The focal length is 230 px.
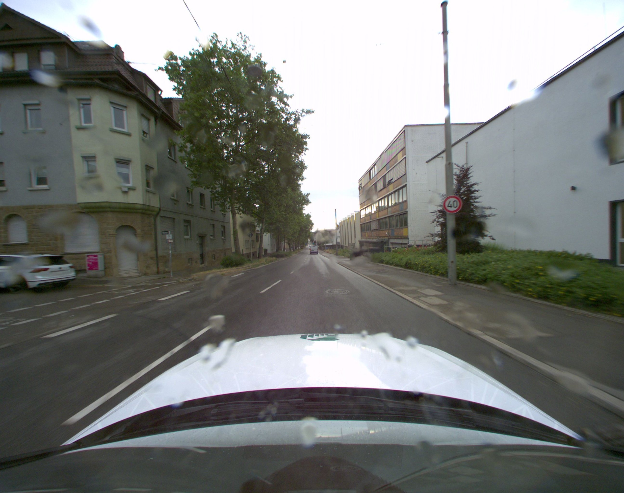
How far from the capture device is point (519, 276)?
20.7 feet

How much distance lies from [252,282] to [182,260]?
1226 centimetres

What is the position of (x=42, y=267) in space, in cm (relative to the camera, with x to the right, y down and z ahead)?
(-1196, 96, 1018)

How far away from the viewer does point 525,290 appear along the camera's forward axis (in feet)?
19.4

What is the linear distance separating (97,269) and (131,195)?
184 inches

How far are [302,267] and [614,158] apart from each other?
16.3m

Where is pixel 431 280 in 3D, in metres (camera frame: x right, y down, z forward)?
(4.44, 1.33, 9.00)

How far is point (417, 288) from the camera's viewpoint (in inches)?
293

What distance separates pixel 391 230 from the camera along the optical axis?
35.0 meters

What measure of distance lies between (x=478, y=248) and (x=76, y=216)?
2348 centimetres

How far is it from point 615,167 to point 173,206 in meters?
25.3

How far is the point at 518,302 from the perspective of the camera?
538 centimetres

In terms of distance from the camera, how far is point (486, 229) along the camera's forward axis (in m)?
16.3

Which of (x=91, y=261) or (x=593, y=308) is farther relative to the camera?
(x=91, y=261)

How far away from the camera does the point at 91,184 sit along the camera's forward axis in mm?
13495

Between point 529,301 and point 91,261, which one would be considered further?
point 91,261

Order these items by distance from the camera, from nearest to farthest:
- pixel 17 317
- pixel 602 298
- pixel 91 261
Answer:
pixel 602 298, pixel 17 317, pixel 91 261

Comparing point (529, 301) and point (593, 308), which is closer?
point (593, 308)

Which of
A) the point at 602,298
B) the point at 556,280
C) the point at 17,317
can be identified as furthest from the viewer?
the point at 17,317

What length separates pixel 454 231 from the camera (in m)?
13.3

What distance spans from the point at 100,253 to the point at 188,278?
19.6 ft

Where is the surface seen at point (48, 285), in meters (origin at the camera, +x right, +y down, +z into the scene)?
(-11.80, 1.77, 10.29)

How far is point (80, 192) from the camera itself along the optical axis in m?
13.3
